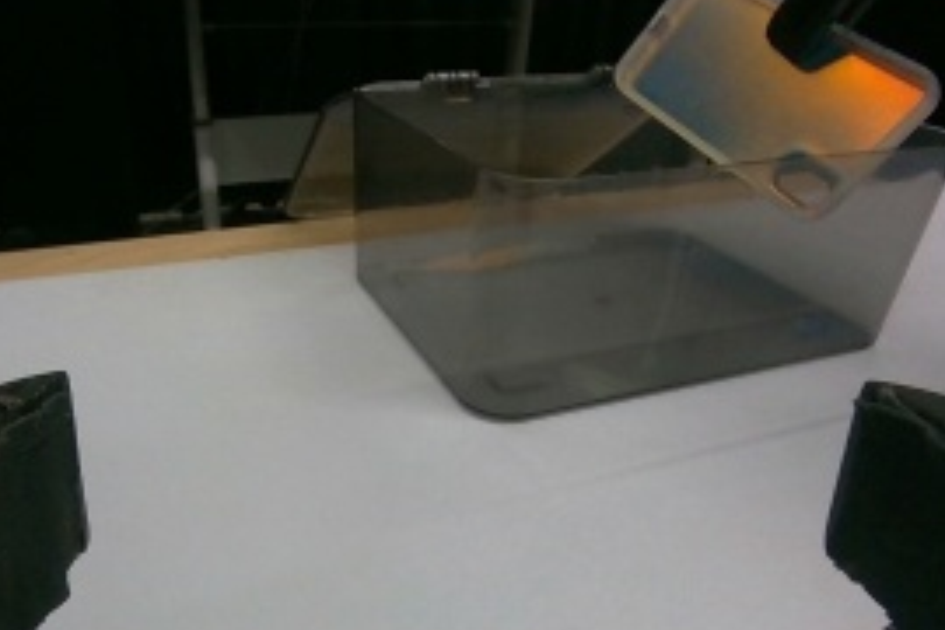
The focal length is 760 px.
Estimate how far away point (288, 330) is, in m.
0.36
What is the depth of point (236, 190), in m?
1.78
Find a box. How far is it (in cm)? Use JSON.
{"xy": [589, 274], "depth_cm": 27.5}
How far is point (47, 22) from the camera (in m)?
1.46
